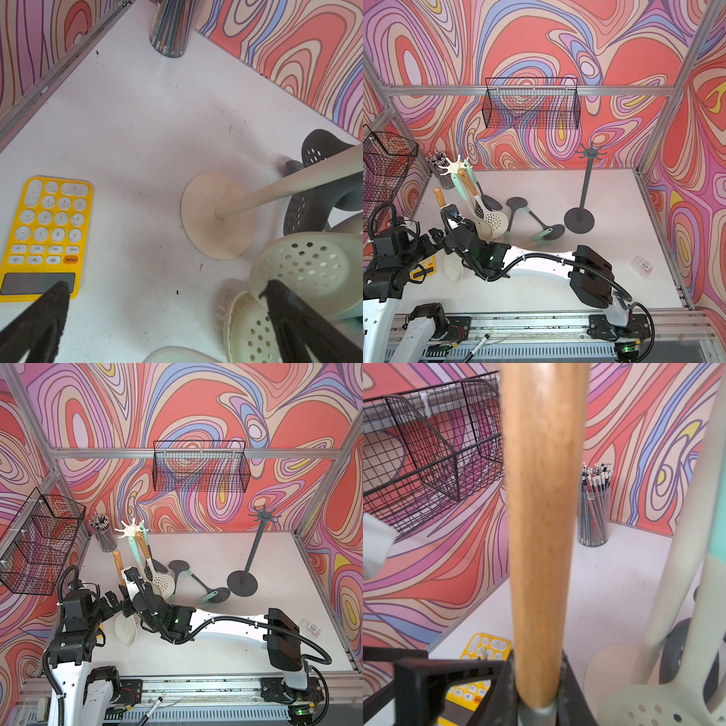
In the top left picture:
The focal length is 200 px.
> Depth of the yellow calculator at (x=46, y=236) from the viewer? No need to be exact.
25 centimeters.
> How far left/right must the TCP travel to sit in line with the yellow calculator at (x=46, y=236)? No need to be exact.
15 centimeters left.
